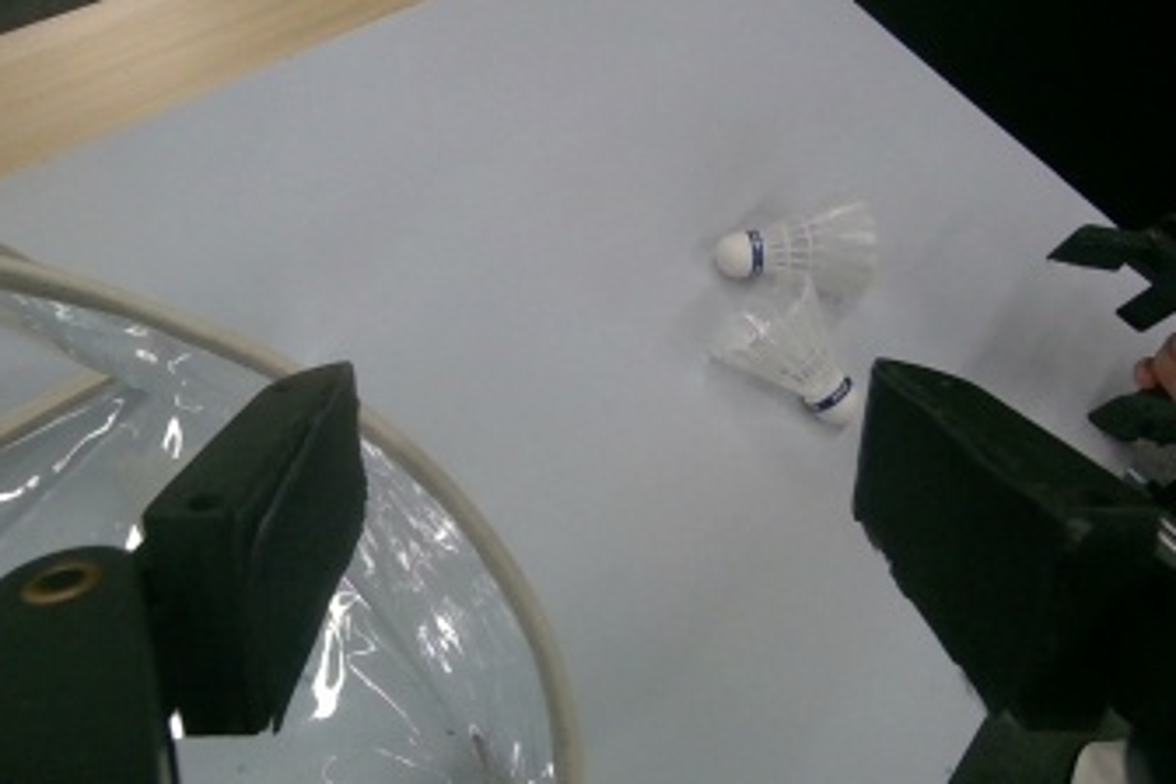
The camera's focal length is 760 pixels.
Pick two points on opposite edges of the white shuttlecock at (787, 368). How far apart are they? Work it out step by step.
Real size ≈ 6.6 cm
Endpoints: (757, 306), (808, 410)
Apparent size = √((808 - 757)² + (410 - 306)²) = 116 px
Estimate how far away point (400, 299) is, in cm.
37.8
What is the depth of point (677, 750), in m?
0.325
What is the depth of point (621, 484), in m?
0.367
